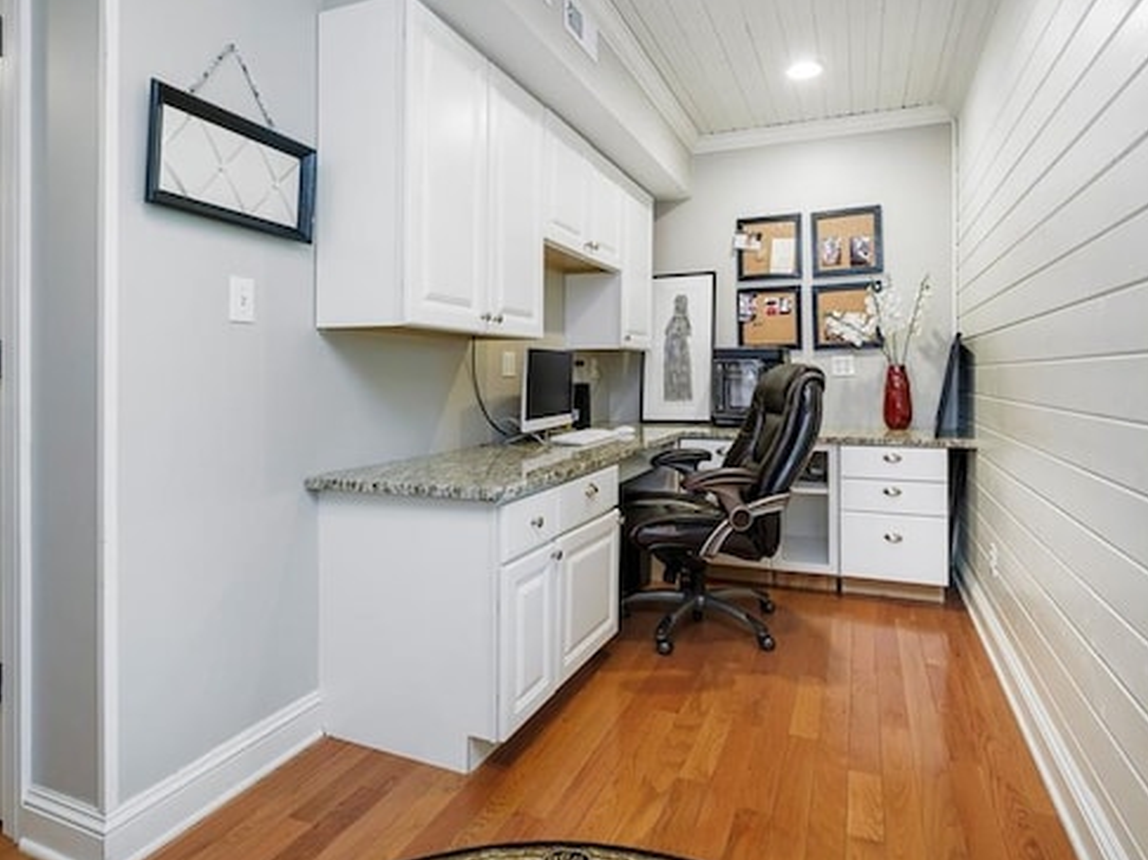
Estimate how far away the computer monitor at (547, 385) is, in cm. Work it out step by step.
Edge pixels: (545, 348), (542, 432)
True size ≈ 35.8 cm
Size in pixels = √((545 - 542)² + (432 - 348)²) = 84 px
Focal length ≈ 650 px
Distance from the camera = focal length × true size / size in pixels = 650 × 35.8 / 84 = 277.0 cm
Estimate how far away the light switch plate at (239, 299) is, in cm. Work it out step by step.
Edge pixels: (241, 276), (241, 323)
True size ≈ 12.0 cm
Size in pixels = 323 - 276 = 47 px
Distance from the camera = focal length × true size / size in pixels = 650 × 12.0 / 47 = 166.0 cm
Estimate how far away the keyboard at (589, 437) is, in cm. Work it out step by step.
Edge pixels: (551, 441), (619, 434)
True size ≈ 29.6 cm
Size in pixels = √((619 - 551)² + (441 - 434)²) = 68 px
Distance from the camera = focal length × true size / size in pixels = 650 × 29.6 / 68 = 282.9 cm
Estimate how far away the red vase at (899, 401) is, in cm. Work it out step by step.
Edge pixels: (897, 364), (897, 431)
True size ≈ 35.0 cm
Size in pixels = 431 - 364 = 67 px
Distance from the camera = focal length × true size / size in pixels = 650 × 35.0 / 67 = 339.6 cm
